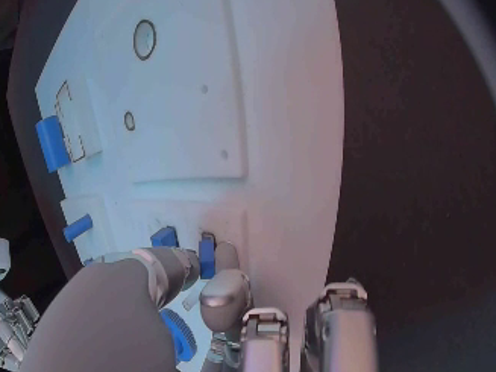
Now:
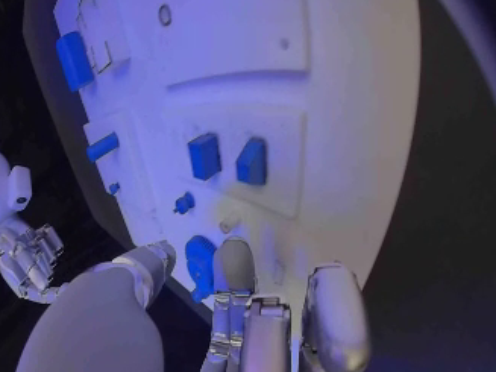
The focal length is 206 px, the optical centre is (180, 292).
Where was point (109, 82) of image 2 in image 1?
[84, 169]
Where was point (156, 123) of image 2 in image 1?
[125, 213]
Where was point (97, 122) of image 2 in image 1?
[73, 201]
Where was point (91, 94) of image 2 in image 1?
[68, 175]
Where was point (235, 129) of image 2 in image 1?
[190, 225]
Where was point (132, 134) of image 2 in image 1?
[105, 219]
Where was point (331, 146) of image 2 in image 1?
[269, 235]
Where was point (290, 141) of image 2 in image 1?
[234, 235]
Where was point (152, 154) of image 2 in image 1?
[122, 238]
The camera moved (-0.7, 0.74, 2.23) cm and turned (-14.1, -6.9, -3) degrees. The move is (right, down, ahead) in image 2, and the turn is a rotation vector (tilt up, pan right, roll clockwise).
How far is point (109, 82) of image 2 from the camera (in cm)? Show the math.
Same point in image 1: (84, 169)
Lens distortion: too large to triangulate
Estimated depth: about 18.4 cm
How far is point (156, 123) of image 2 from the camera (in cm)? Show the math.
Same point in image 1: (125, 213)
Lens distortion: too large to triangulate
Estimated depth: about 17.0 cm
